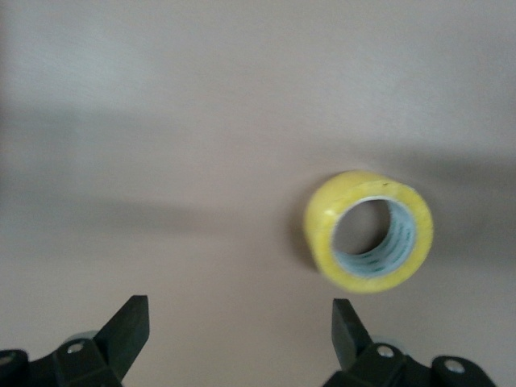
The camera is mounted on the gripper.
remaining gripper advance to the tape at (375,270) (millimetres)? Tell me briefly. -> Estimated 126 mm.
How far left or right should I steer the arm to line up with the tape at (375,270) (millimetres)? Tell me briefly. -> Around 117 mm to the right.
